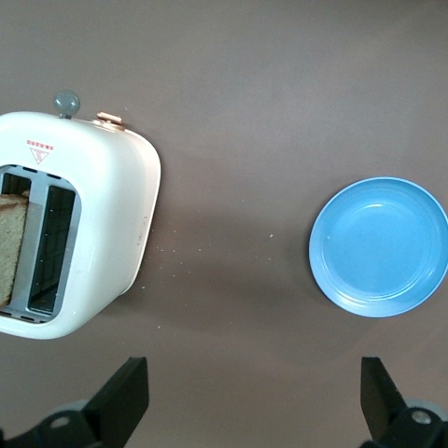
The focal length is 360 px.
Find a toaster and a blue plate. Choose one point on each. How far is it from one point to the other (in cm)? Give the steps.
Toaster: at (90, 173), depth ≈ 33.4 cm
Blue plate: at (380, 245), depth ≈ 51.8 cm
Gap in the image plane ≈ 33.0 cm
Depth gap = 51.8 - 33.4 = 18.4 cm
Straight-line distance = √(gap in the image plane² + depth gap²) = √(33.0² + 18.4²) = 37.8 cm
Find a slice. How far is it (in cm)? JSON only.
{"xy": [2, 212], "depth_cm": 31.2}
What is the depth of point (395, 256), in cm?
52.1
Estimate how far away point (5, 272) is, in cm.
33.7
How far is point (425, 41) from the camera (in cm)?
47.5
